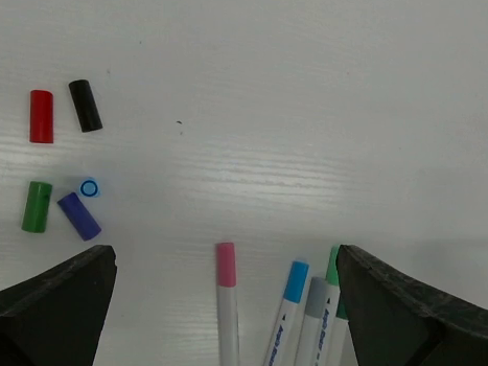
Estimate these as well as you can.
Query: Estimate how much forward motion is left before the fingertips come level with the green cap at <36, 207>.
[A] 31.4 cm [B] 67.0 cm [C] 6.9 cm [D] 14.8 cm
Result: [C]
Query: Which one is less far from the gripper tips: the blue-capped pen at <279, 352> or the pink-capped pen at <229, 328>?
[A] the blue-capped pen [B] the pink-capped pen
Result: [B]
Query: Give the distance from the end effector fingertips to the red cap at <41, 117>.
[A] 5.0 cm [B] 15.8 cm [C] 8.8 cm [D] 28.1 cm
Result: [B]
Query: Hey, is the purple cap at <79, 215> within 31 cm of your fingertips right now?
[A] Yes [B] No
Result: [A]
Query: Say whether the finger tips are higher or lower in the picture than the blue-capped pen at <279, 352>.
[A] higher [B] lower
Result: [A]
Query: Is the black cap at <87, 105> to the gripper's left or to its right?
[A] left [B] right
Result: [A]
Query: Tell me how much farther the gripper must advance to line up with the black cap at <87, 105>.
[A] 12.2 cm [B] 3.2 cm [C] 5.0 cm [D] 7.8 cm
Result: [A]
